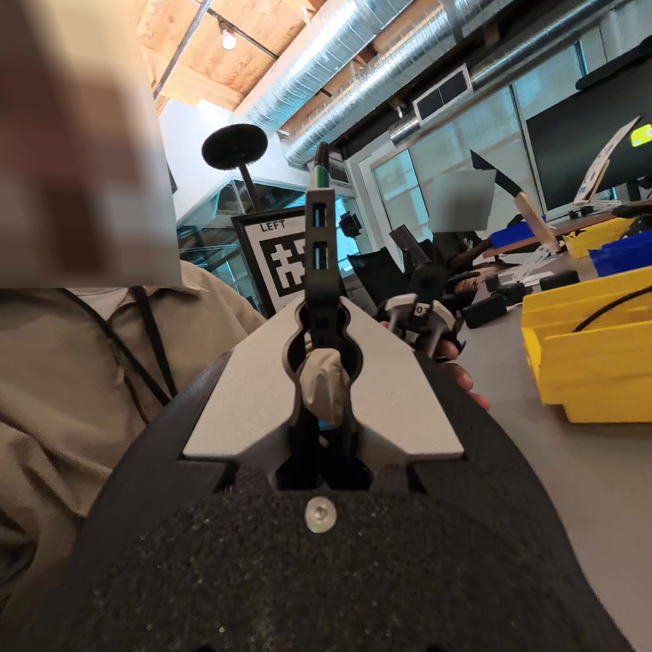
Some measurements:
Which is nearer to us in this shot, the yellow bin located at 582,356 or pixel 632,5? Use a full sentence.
Comparing the yellow bin located at 582,356 with pixel 632,5, the nearer to the camera is the yellow bin located at 582,356.
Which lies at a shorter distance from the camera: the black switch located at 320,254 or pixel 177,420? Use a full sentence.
Comparing how far the black switch located at 320,254 and pixel 177,420 are from the camera, the nearer is pixel 177,420.
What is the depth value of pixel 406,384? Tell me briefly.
The estimated depth of pixel 406,384 from the camera is 3.2in.
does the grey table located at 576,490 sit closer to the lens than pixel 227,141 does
Yes
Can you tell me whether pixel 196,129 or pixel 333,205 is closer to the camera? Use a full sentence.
Of the two, pixel 196,129 and pixel 333,205, the one nearest the camera is pixel 333,205.
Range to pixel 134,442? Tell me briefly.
Pixel 134,442 appears at a camera distance of 2.6in.
